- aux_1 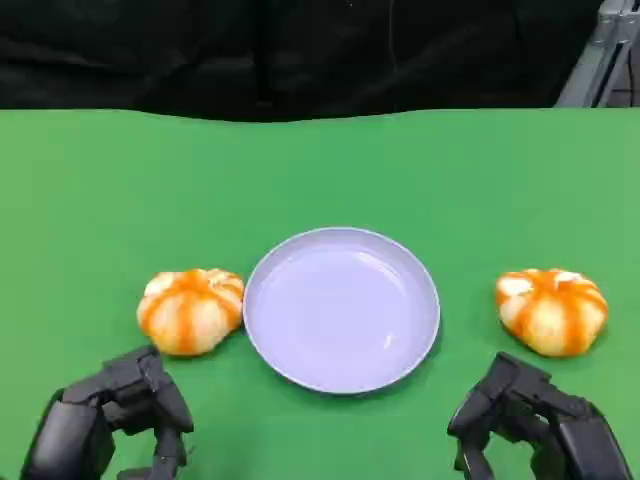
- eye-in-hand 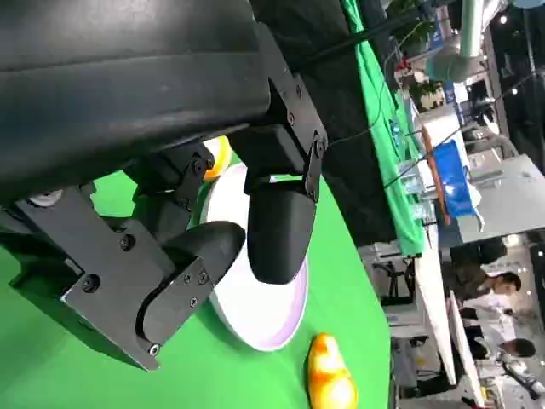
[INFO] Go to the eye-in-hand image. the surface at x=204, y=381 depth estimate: 26.9 cm
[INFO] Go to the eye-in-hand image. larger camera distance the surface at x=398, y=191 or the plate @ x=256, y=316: The surface at x=398, y=191
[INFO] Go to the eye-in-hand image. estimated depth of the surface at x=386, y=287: 311.2 cm
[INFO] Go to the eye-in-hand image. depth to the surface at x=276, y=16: 82.5 cm
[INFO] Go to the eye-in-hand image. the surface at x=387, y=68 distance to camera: 115.4 cm
